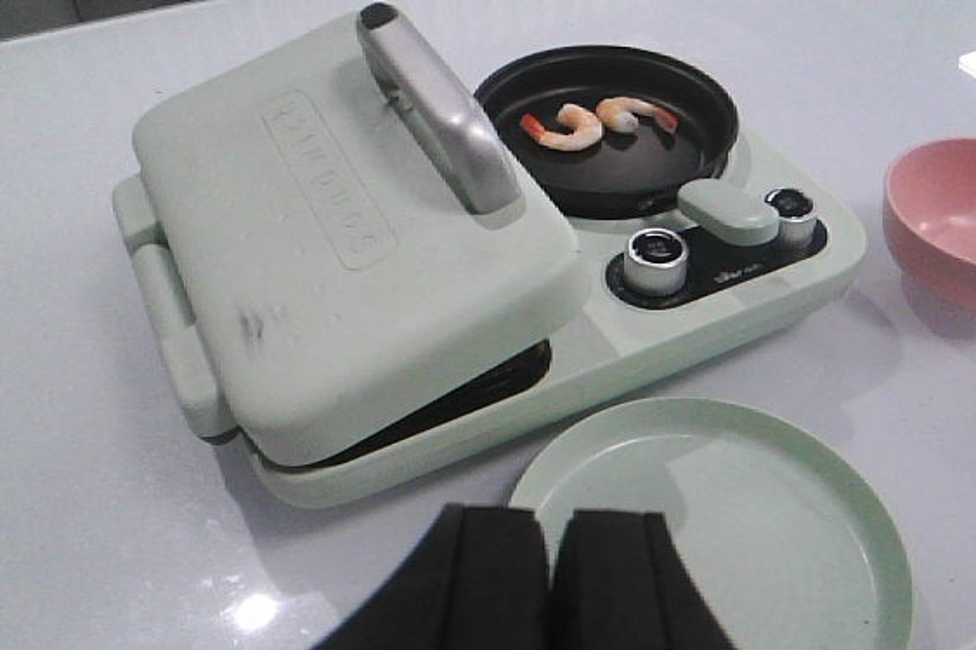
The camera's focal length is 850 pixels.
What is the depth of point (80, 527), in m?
0.419
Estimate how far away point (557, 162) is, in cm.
52.5
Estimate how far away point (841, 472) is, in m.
0.419
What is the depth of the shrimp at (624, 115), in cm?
55.9
